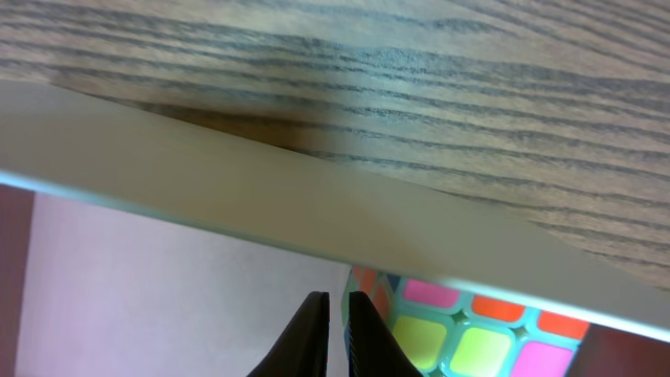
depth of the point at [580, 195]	15 cm
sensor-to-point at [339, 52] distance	13 cm
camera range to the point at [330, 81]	13 cm
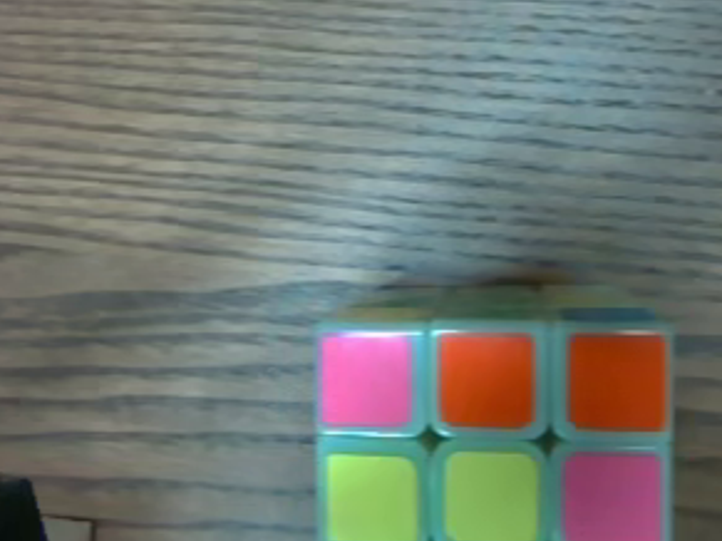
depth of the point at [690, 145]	17 cm
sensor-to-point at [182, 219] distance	19 cm
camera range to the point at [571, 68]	17 cm
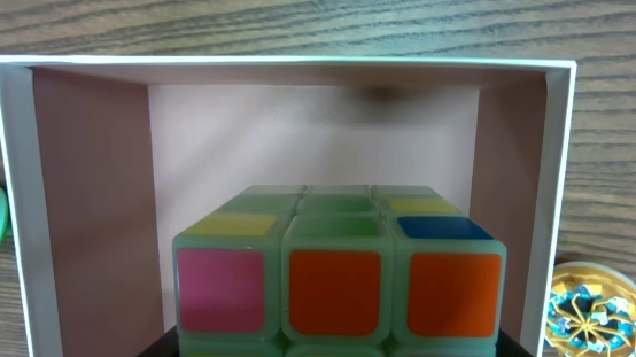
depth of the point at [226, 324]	6 cm
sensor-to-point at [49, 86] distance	15 cm
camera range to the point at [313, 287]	6 cm
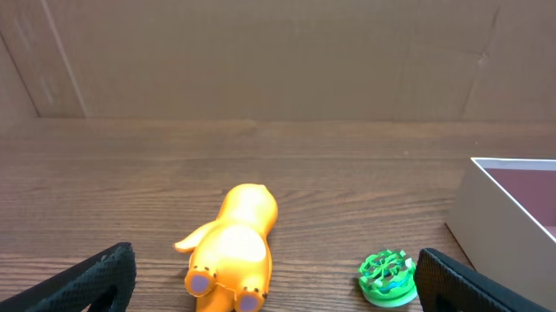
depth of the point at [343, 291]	27 cm
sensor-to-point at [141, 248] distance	31 cm
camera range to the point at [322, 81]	57 cm
